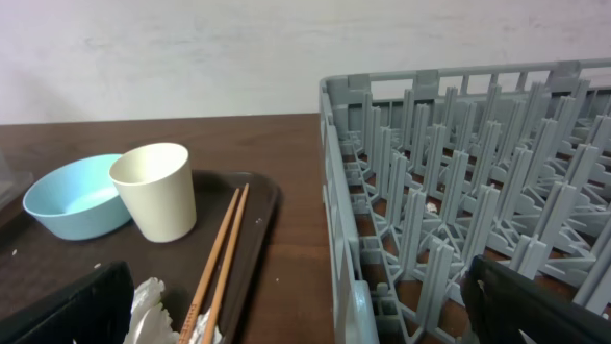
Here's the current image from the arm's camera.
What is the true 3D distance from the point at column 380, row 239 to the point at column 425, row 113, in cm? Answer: 21.3 cm
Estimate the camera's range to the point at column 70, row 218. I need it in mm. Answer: 324 mm
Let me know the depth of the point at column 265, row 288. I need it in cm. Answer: 29.6 cm
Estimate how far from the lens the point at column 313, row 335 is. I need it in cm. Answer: 25.8 cm
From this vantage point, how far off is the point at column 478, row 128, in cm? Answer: 47.1 cm
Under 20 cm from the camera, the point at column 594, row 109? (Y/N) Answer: N
